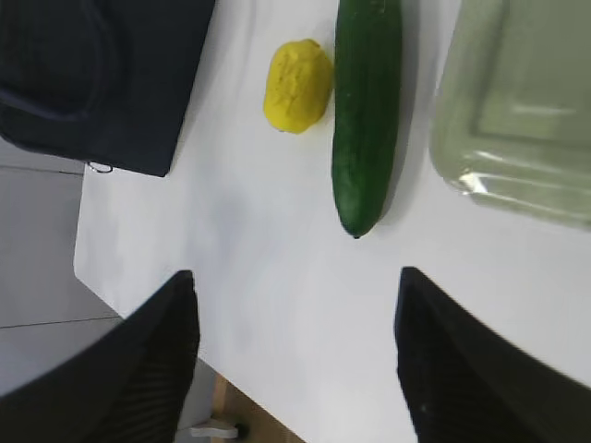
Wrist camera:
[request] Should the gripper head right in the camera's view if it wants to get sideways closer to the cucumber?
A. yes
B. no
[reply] A. yes
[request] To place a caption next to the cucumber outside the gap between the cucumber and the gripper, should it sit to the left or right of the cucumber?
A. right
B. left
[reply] A. right
